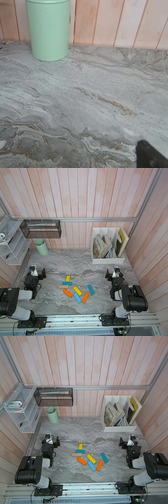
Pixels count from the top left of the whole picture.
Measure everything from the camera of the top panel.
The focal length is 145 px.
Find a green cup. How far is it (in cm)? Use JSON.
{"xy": [47, 22], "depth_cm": 32.8}
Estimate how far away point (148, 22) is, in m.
0.43
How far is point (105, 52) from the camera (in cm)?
41.7
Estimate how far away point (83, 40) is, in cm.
46.5
